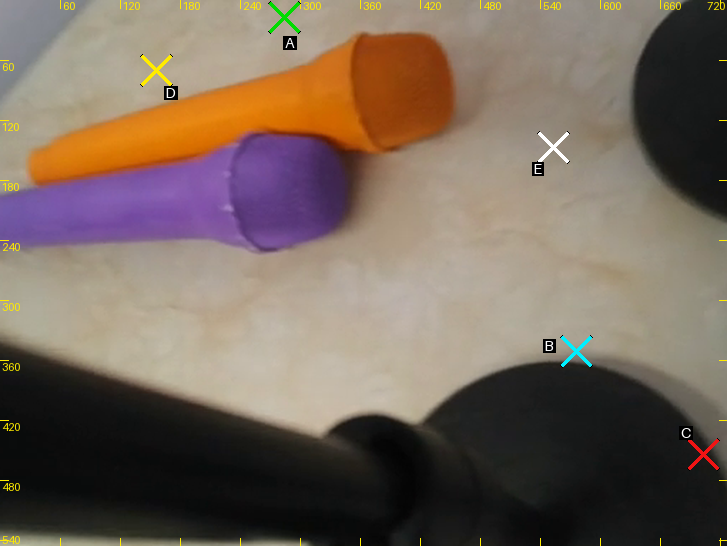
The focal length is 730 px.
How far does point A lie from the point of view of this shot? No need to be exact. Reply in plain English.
It's roughly 38cm from the lens.
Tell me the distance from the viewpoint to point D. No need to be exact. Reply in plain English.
40cm or so.
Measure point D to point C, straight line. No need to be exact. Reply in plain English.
Roughly 35cm in a straight line.
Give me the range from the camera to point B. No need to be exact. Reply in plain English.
Roughly 24cm.
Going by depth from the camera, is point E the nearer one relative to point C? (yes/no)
No
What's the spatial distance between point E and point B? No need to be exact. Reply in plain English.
approx 8cm
